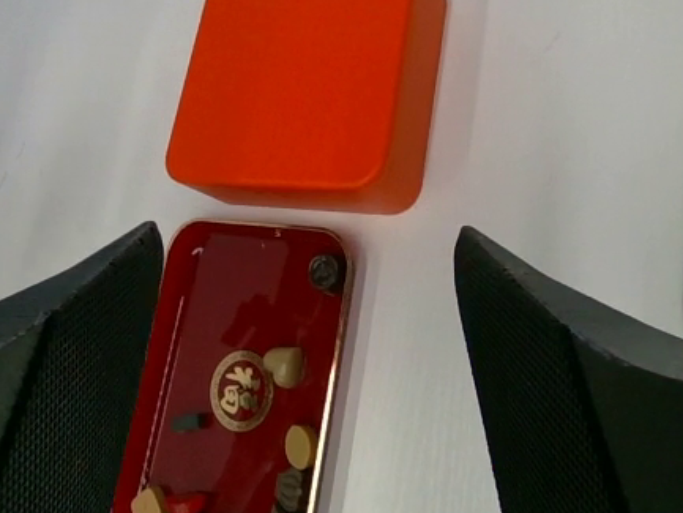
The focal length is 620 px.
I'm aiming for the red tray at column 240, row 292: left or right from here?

Left.

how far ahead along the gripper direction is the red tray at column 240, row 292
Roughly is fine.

Approximately 0.15 metres.

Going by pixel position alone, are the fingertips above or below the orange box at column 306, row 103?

Below.

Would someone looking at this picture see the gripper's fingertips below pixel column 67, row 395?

No.

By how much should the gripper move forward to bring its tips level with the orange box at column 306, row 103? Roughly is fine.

Approximately 0.22 metres.

